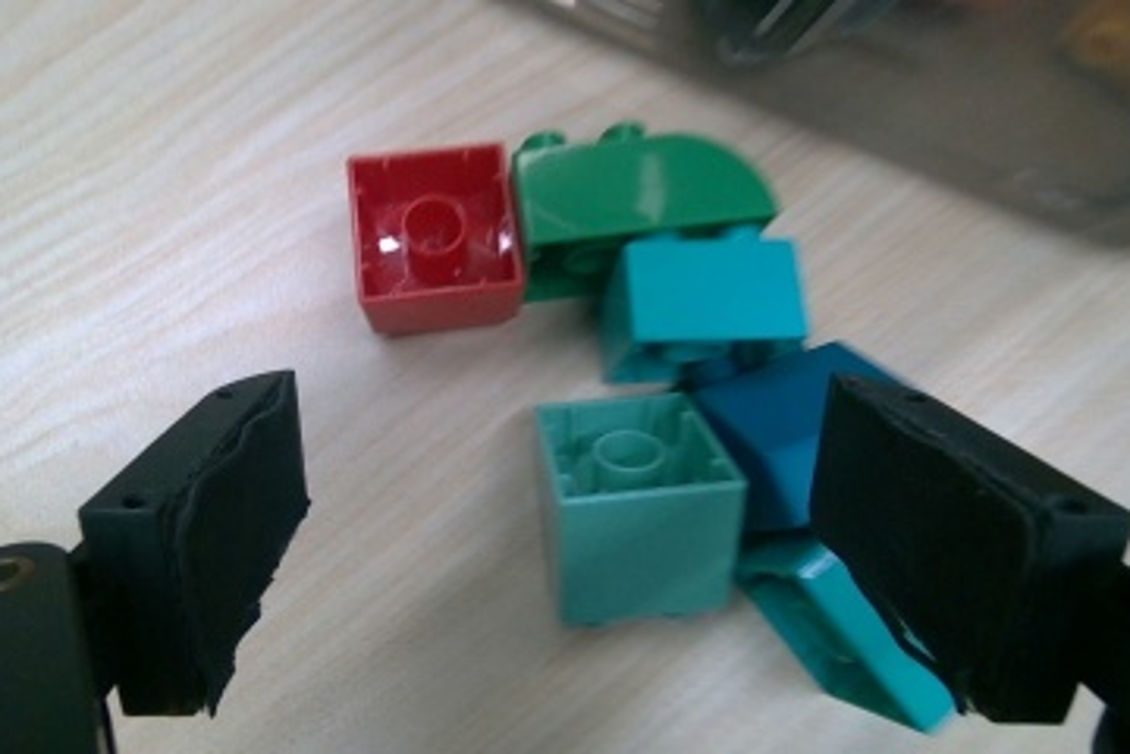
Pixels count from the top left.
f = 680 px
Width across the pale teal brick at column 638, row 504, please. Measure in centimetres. Approximately 3.3cm
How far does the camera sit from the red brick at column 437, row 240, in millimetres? Approximately 141mm
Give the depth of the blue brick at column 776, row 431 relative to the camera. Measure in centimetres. Approximately 11.9cm
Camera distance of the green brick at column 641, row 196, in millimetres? Approximately 126mm
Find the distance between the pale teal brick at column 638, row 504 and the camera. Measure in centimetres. Approximately 11.4cm
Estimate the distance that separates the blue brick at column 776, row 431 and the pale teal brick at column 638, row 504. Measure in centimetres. Approximately 2.8cm
